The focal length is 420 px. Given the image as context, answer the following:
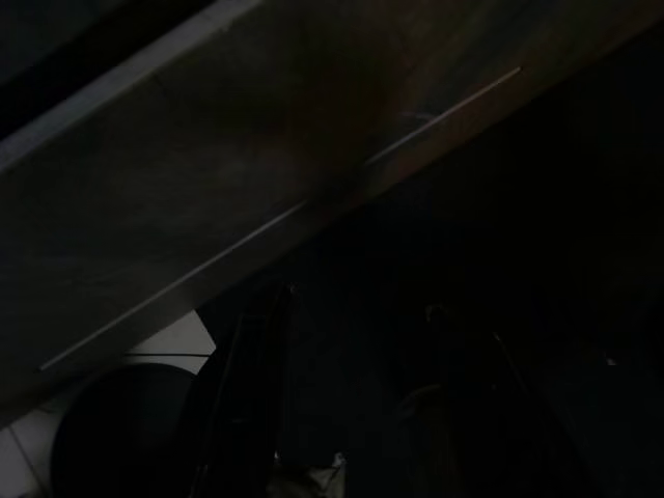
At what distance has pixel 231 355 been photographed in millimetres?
78

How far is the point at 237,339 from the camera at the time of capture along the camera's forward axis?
0.083 m

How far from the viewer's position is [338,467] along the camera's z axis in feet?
2.157
